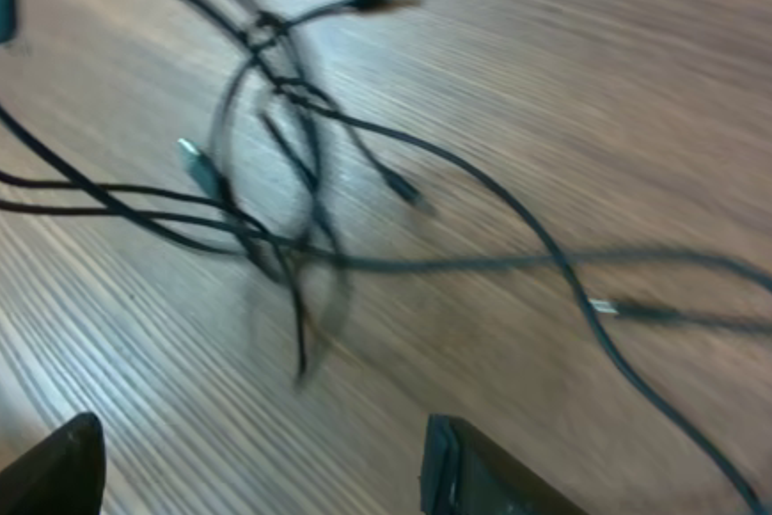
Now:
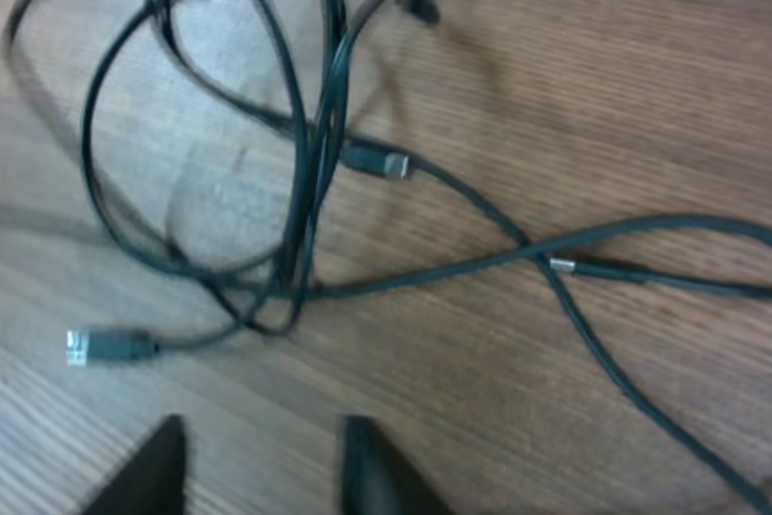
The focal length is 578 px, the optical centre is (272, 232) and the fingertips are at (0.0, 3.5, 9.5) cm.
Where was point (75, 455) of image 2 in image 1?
[177, 367]
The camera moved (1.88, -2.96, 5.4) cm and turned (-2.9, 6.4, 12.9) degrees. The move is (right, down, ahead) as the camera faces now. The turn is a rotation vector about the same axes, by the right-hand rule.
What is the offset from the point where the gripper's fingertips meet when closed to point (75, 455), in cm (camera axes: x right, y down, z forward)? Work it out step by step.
Match in image 1: (177, 367)
Lens distortion: small
Without the rotation = (177, 367) rotated by (2.9, -6.4, -12.9) degrees = (141, 364)
Shift in y = 364 − 455 = -91 px
Pixels from centre = 364 − 232 = 132 px
Depth = (focal length × move down − pixels from centre × move ahead) / shift = (578 × (-2.96) − 132 × 5.4) / (-91) = (-1710.88 − 712.8) / (-91) = -2423.68 / (-91) = 26.6 cm
Right of the camera = (x − centre x) × depth / focal length = (75 − 272) × 26.6 / 578 = -9.1 cm
Down from the camera = (y − centre y) × depth / focal length = (455 − 232) × 26.6 / 578 = 10.3 cm
Offset = (right, down, depth) − fingertips = (-9.1, 10.3, 26.6) − (0.0, 3.5, 9.5) = (-9.1, 6.8, 17.1) cm
Is that point where the fingertips would close? no
